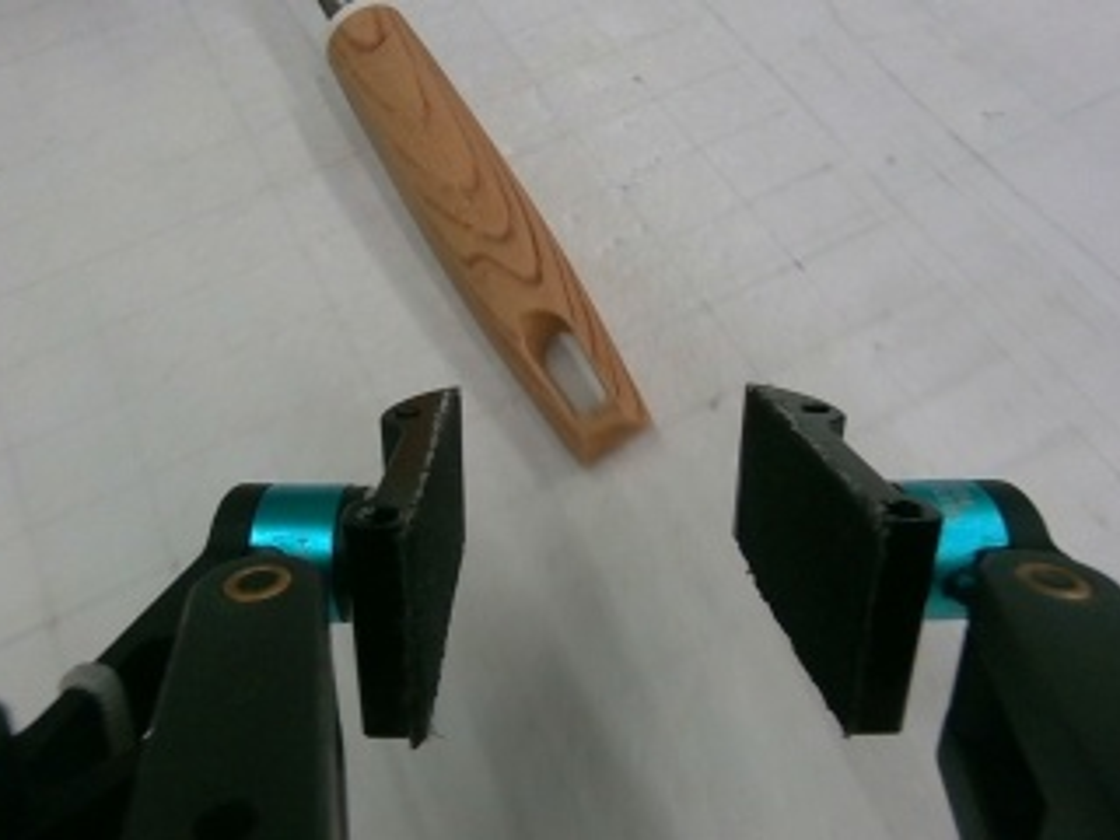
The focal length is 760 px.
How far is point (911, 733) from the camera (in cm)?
12.5
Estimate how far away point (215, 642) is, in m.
0.061
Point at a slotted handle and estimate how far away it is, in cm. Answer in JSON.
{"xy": [484, 229], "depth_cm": 15.1}
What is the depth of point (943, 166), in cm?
17.8
